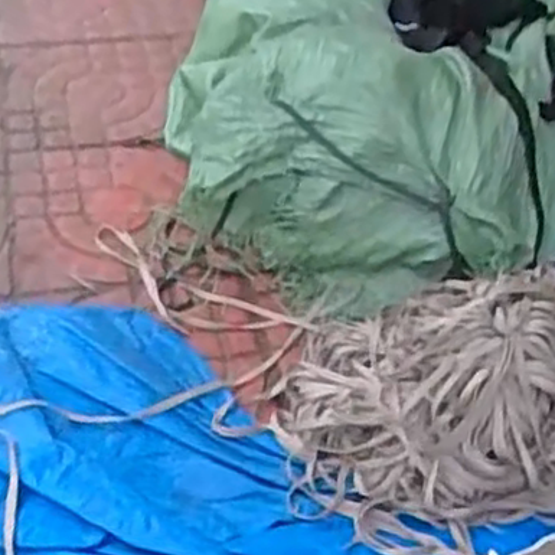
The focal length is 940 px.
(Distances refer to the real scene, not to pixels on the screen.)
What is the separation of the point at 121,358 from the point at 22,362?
3.87 inches

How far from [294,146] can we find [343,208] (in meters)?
0.09

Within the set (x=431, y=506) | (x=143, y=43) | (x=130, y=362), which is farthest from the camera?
(x=143, y=43)

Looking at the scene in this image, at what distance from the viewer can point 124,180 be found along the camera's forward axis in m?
1.20

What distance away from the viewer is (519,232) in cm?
100.5

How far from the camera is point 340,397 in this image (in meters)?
0.90

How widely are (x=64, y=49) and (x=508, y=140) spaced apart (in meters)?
0.72

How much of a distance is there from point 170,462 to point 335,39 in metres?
0.49

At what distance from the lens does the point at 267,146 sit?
39.76 inches

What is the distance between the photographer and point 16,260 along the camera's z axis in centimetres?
110.2

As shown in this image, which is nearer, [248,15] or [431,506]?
[431,506]

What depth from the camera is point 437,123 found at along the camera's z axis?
40.62 inches

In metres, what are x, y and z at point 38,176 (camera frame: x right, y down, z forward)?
(-0.297, -0.126, 1.184)

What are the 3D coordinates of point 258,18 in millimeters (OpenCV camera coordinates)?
(-23, -312, 1116)

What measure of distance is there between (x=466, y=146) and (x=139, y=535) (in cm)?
51.3

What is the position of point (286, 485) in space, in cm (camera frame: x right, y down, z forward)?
(0.9, 19.2, 88.9)

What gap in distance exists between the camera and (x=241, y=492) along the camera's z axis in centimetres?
89.1

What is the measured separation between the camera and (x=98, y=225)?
113.6cm

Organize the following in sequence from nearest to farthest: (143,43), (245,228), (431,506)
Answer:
1. (431,506)
2. (245,228)
3. (143,43)

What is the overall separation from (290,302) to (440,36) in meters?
0.38

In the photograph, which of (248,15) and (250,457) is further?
(248,15)

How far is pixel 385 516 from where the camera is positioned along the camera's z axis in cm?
87.4

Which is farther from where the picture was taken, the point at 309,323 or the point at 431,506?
the point at 309,323
